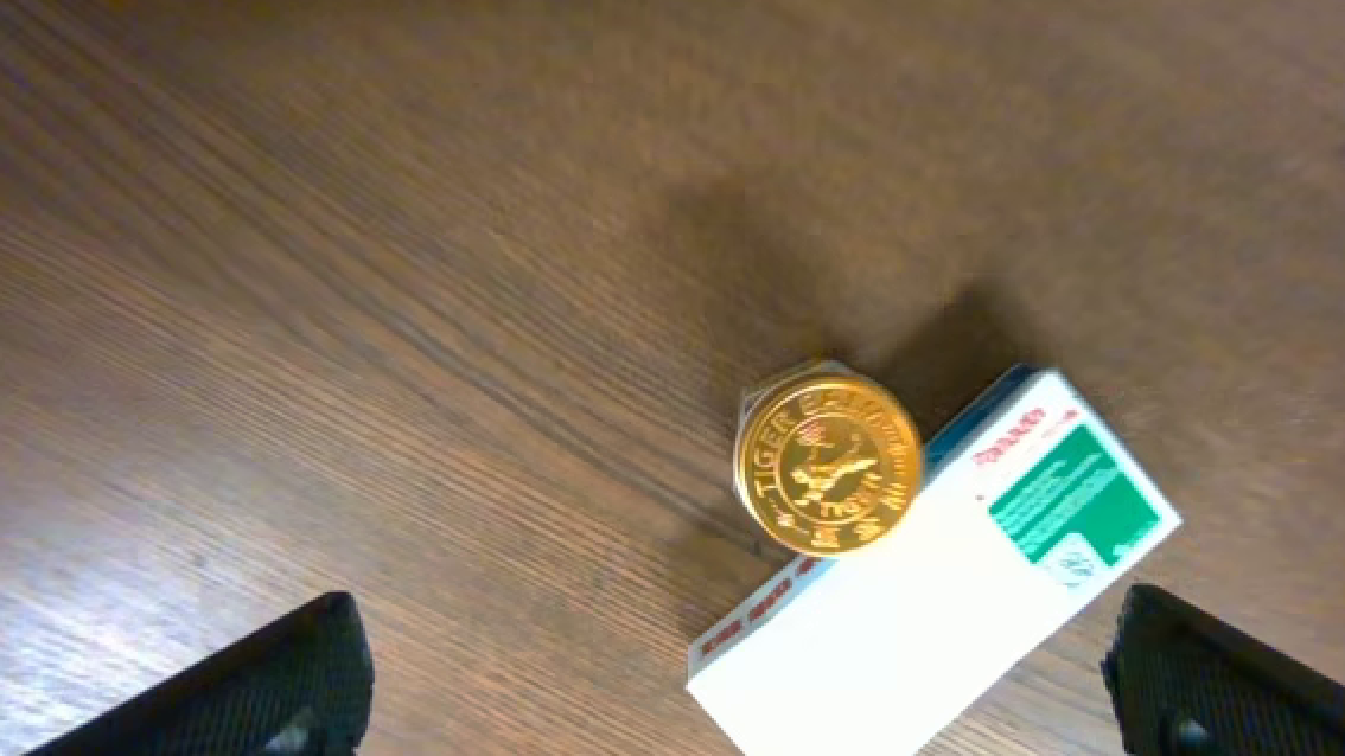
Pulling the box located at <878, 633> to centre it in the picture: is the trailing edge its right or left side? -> right
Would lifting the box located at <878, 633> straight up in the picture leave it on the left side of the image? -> no
